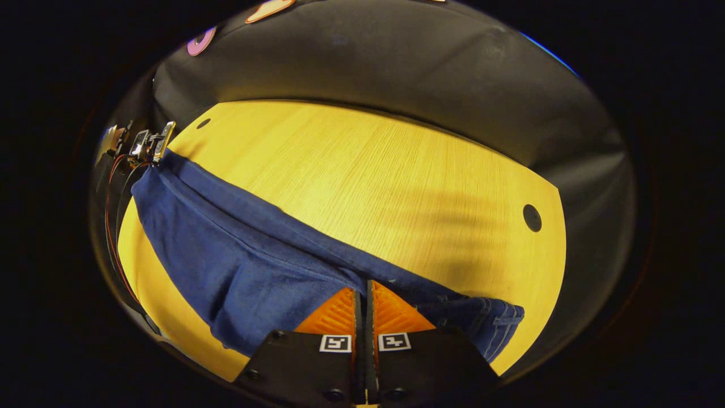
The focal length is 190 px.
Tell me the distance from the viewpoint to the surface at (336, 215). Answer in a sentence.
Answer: The distance from the camera to the surface at (336, 215) is 17.7 centimetres.
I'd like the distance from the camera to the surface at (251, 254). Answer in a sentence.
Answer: Relative to the camera, the surface at (251, 254) sits at a depth of 15.3 centimetres.
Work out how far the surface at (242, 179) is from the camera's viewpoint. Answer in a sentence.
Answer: The surface at (242, 179) has a depth from the camera of 19.3 centimetres.
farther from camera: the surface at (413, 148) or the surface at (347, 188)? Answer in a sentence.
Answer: When the surface at (413, 148) and the surface at (347, 188) are compared by camera distance, the farther is the surface at (413, 148).
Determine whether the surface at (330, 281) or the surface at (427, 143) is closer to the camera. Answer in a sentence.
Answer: Of the surface at (330, 281) and the surface at (427, 143), nearest the camera position is the surface at (330, 281).
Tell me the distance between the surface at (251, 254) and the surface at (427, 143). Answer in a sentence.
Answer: In the real scene, the surface at (251, 254) and the surface at (427, 143) are separated by 26.3 centimetres, point to point.
